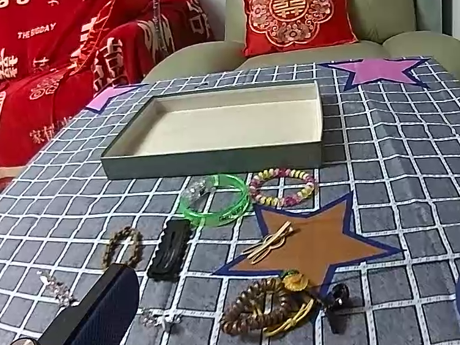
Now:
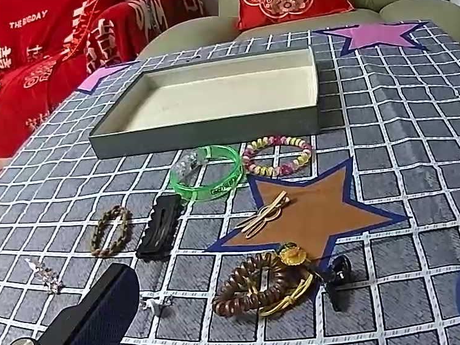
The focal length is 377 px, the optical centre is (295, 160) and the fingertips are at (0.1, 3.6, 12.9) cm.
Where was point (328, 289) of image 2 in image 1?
[327, 313]
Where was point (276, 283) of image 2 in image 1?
[279, 306]
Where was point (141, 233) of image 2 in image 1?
[151, 254]
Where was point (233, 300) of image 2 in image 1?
[240, 321]
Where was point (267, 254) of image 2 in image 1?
[271, 279]
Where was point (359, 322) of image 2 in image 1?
[354, 344]
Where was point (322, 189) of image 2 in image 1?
[324, 221]
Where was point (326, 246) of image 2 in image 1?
[326, 274]
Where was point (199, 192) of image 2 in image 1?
[207, 218]
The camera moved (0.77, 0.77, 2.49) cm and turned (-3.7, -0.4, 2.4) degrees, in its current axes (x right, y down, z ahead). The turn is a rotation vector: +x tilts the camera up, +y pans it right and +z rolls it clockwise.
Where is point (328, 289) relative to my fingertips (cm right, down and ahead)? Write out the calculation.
Same point in image 1: (327, 313)
Lens distortion: too large to triangulate
Estimated depth ≈ 25.6 cm
Right of the camera ≈ 2.3 cm
Down from the camera ≈ 9.2 cm
From the fingertips = (right, down, depth) - fingertips = (2.3, 9.2, 25.6) - (0.1, 3.6, 12.9) = (2.2, 5.6, 12.7) cm
Would the fingertips close on that exact spot? no
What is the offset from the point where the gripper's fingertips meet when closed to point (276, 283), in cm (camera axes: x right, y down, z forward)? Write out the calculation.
Same point in image 1: (279, 306)
Lens distortion: too large to triangulate
Estimated depth ≈ 25.9 cm
Right of the camera ≈ -1.4 cm
Down from the camera ≈ 8.8 cm
From the fingertips = (right, down, depth) - fingertips = (-1.4, 8.8, 25.9) - (0.1, 3.6, 12.9) = (-1.5, 5.2, 13.0) cm
Would the fingertips close on that exact spot? no
